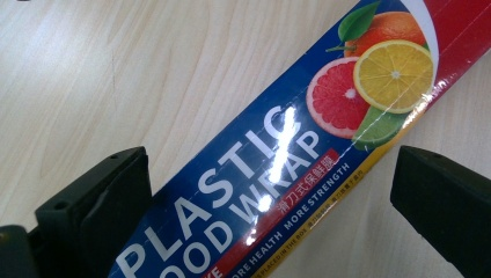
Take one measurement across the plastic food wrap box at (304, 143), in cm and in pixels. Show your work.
Actual span ≈ 4.8 cm
Opposite edges: (258, 97), (350, 189)
Span in the image = √((350 - 258)² + (189 - 97)²) = 130 px
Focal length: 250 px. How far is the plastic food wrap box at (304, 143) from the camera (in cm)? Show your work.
Distance = focal length · actual span / span in the image = 250 · 4.8 / 130 = 9.2 cm
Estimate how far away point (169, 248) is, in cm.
8.9
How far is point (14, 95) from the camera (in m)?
0.167
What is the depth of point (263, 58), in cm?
15.8
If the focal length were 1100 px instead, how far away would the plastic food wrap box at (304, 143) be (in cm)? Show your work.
Distance = focal length · actual span / span in the image = 1100 · 4.8 / 130 = 40.6 cm
